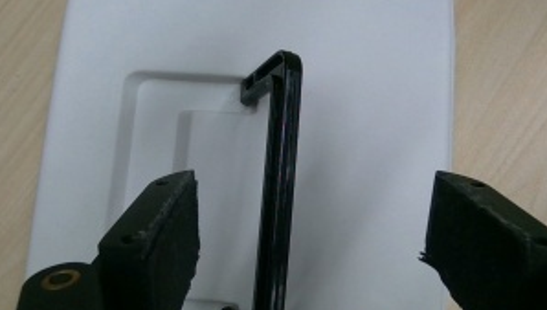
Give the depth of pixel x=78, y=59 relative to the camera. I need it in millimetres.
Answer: approximately 179 millimetres
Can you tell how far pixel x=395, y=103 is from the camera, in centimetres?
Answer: approximately 17 centimetres
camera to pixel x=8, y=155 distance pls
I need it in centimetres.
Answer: approximately 20 centimetres
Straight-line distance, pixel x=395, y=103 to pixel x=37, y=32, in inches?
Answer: approximately 7 inches
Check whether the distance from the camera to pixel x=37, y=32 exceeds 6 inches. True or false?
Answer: true
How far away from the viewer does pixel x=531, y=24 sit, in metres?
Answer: approximately 0.20 metres
